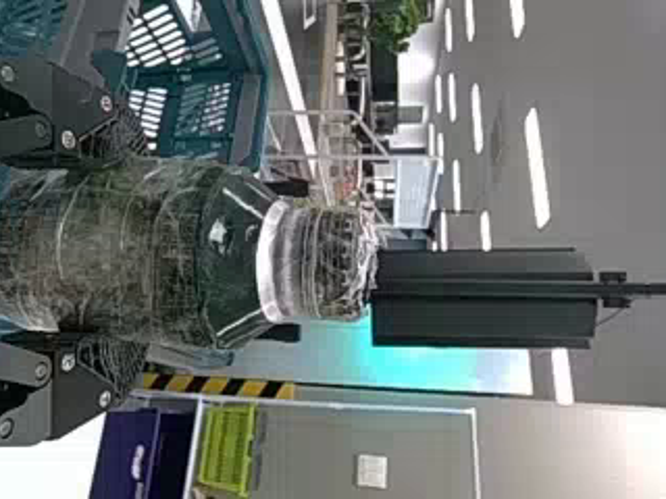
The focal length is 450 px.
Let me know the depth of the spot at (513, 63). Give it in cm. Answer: Roughly 572.1 cm
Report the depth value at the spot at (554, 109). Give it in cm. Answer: Roughly 430.9 cm
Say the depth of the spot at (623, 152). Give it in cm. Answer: Roughly 304.6 cm
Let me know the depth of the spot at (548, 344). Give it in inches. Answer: Roughly 59.7 in
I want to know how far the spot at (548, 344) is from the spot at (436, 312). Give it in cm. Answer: Roughly 38.0 cm
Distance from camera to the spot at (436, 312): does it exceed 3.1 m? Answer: No
